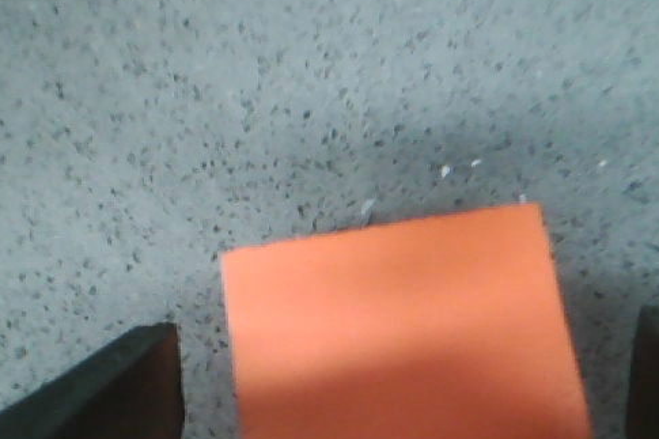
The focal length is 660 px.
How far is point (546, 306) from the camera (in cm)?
11.8
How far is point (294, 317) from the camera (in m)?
0.12
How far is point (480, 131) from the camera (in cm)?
19.2
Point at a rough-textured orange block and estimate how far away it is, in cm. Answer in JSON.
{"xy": [412, 404], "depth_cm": 11.1}
